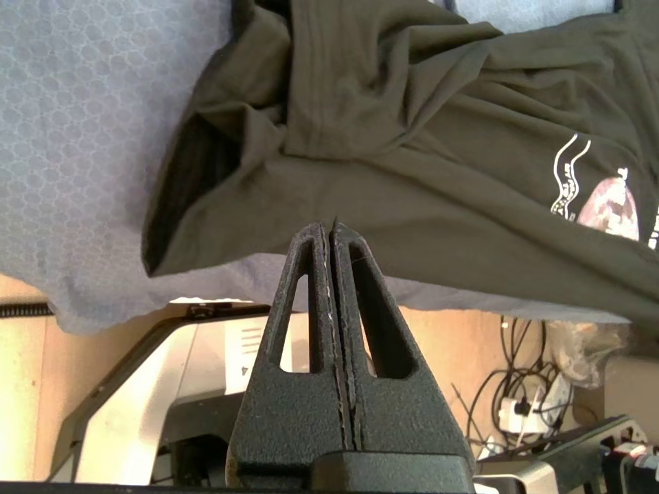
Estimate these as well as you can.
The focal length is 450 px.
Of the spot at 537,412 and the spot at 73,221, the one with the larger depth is the spot at 537,412.
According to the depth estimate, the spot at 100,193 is 8.4 inches from the camera.
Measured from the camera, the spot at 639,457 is 21.0 inches away.
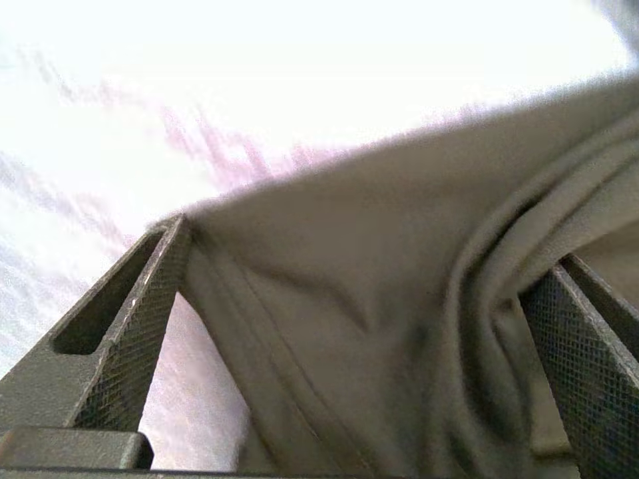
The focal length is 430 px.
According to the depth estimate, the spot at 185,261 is 4.9 inches from the camera.
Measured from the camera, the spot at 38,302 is 5.7 inches away.
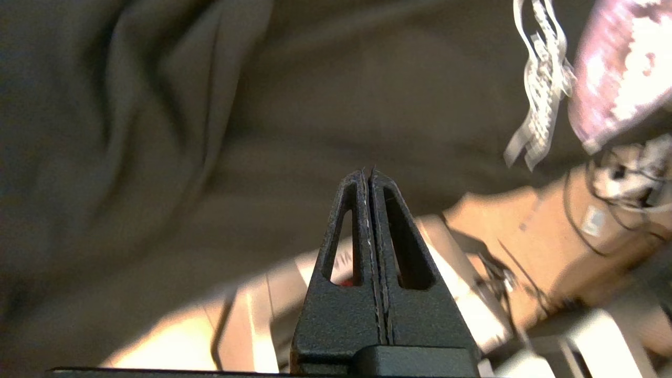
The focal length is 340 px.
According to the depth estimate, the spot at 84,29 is 5.0 inches from the camera.
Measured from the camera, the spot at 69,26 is 4.9 inches away.
